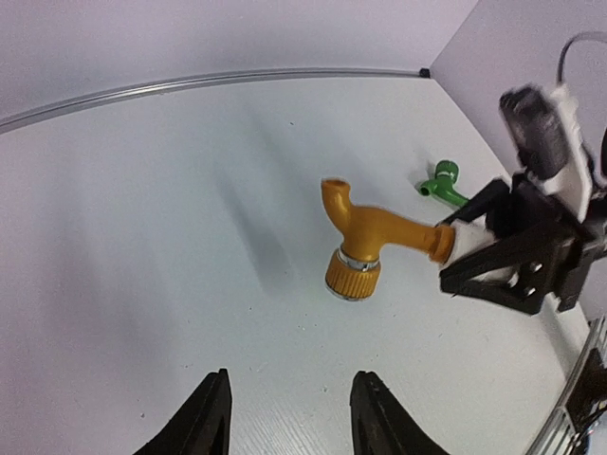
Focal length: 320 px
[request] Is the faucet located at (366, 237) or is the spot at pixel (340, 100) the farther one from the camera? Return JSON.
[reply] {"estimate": "spot at pixel (340, 100)"}
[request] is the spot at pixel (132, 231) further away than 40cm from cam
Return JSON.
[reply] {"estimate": false}
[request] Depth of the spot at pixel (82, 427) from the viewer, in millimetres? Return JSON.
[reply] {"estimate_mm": 198}
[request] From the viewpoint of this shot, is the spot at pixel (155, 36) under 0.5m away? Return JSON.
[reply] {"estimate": true}
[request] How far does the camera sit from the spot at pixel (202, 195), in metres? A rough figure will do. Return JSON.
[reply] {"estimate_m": 0.35}
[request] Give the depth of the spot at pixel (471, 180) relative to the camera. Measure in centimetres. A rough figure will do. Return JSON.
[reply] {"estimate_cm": 53}
